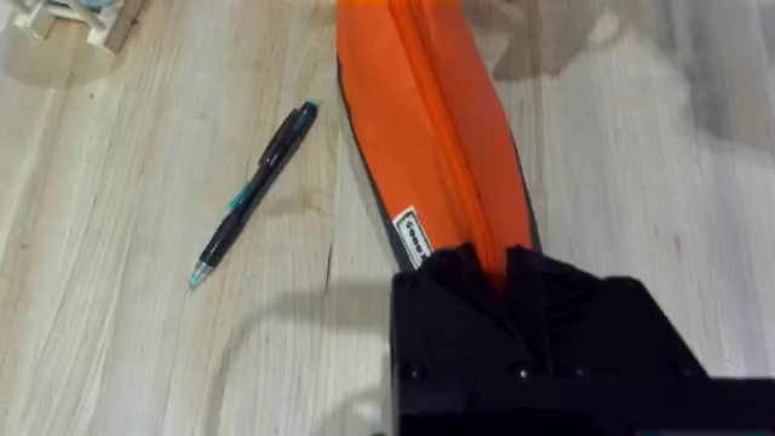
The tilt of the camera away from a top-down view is 17°.
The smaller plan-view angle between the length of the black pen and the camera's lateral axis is 60°.
